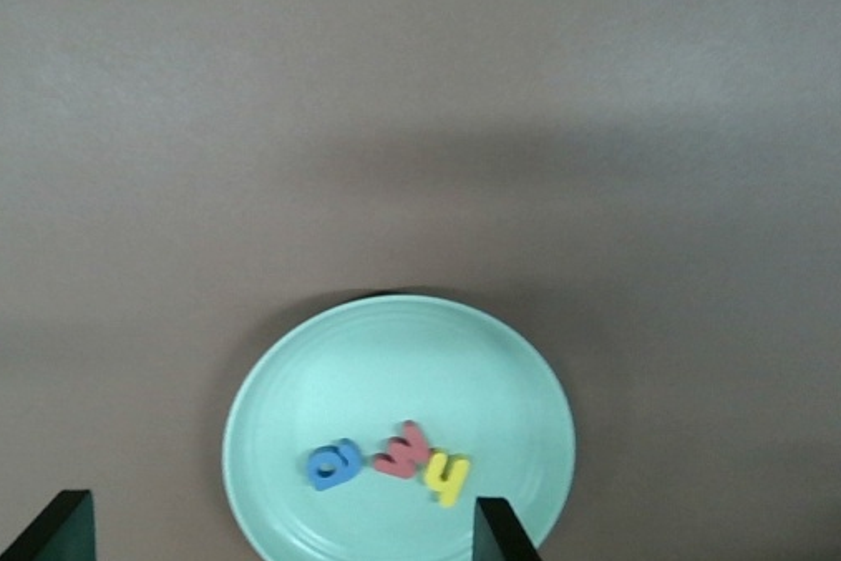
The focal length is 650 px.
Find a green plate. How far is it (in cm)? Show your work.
Position in the image: (375, 364)
Opposite edges: (261, 554), (531, 348)
Span in pixels = sqrt((531 - 261)^2 + (554 - 348)^2) = 340 px
Actual span ≈ 19.9 cm
Distance from the camera = focal length * actual span / span in pixels = 650 * 19.9 / 340 = 38.0 cm
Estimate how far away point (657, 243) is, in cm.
36.2
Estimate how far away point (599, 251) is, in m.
0.36
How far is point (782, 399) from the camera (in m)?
0.39
